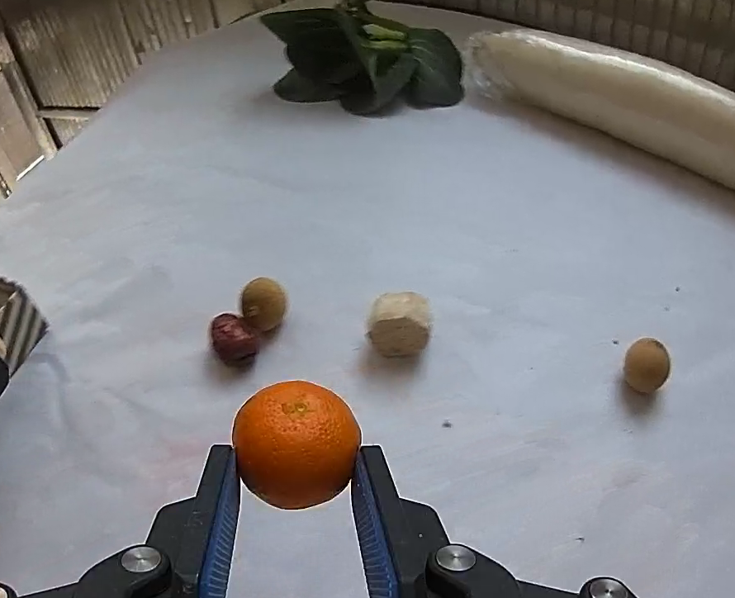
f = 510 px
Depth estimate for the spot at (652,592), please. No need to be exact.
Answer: 16 cm
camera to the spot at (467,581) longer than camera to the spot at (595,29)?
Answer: nope
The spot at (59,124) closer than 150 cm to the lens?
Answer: yep
